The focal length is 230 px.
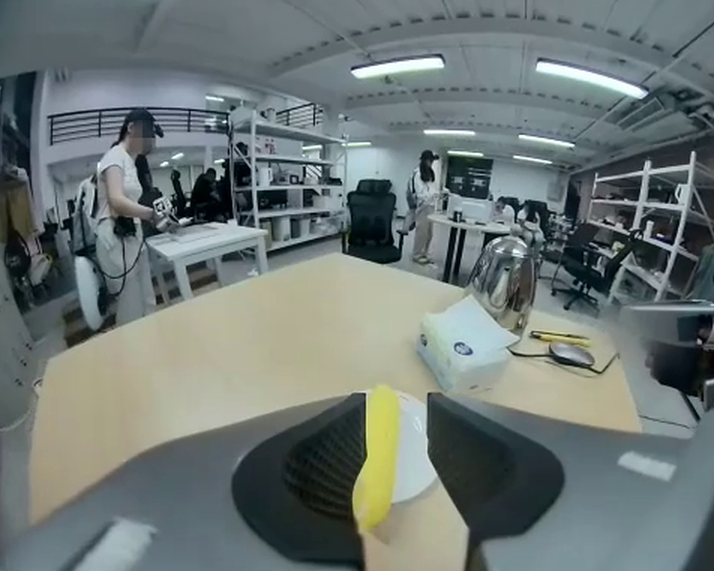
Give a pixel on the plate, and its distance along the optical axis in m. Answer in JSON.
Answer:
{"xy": [414, 468], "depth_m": 0.208}

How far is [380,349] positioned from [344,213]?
414.9 centimetres

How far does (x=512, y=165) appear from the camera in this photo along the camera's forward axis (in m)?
4.224

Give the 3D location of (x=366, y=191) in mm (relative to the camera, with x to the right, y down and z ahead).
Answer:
(83, -964, 2210)

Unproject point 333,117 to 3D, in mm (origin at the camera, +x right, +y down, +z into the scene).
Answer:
(-535, -3203, 3793)

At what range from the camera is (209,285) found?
239.7 centimetres

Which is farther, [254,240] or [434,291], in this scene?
[254,240]

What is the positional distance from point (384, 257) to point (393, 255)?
10.3 cm

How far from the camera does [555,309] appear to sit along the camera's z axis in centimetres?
193.4

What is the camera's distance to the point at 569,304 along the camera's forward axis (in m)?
1.869

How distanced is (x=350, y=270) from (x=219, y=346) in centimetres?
47.5

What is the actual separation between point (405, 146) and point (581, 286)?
478.3 centimetres

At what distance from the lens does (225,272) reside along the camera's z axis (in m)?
2.818

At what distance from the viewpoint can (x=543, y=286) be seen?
2454 mm

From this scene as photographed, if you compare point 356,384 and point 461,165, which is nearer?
point 356,384

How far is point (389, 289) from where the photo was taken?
0.646 m

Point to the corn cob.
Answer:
(377, 459)

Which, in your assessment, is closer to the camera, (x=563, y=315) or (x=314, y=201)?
(x=563, y=315)

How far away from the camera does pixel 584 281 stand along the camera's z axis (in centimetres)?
176.8
